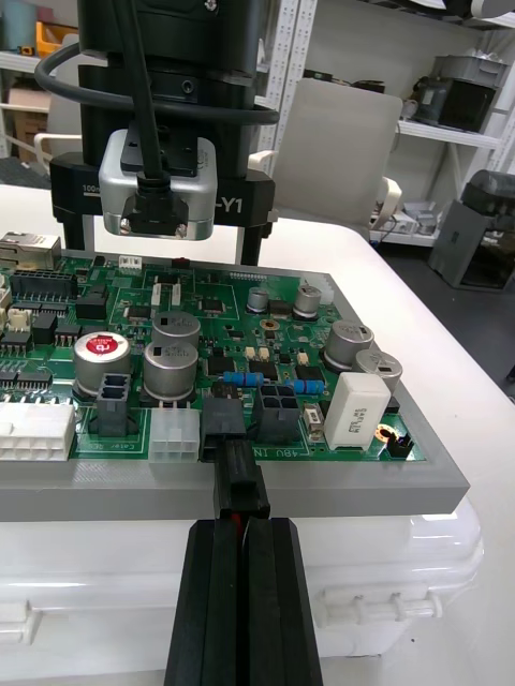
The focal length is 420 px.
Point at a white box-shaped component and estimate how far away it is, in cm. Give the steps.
Pixel: (356, 405)
Edge pixels: (345, 446), (368, 374)
Size in the image = sqrt((368 - 345)^2 + (446 - 374)^2) = 76 px
Real size ≈ 2.4 cm
Distance from the camera = focal length * real size / size in the image = 420 * 2.4 / 76 = 13.3 cm
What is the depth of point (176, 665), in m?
0.069
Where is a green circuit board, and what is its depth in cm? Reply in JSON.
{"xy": [233, 292], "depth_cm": 22.0}
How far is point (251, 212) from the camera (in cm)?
21.9
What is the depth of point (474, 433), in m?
0.393
